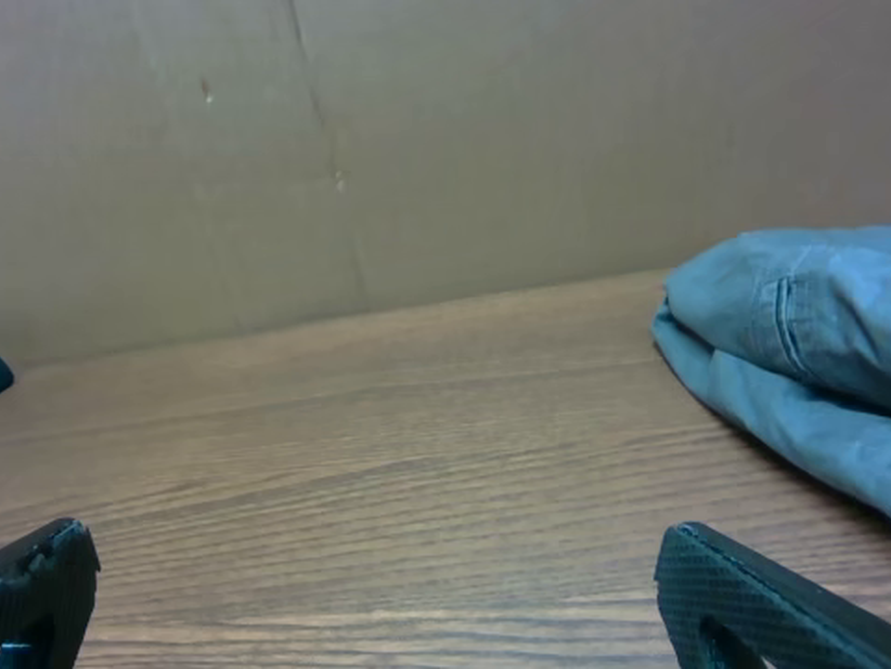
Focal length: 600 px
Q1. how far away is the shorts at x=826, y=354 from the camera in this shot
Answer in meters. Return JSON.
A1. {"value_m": 0.312}

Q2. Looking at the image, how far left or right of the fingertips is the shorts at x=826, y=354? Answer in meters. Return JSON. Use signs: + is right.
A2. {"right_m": 0.235}

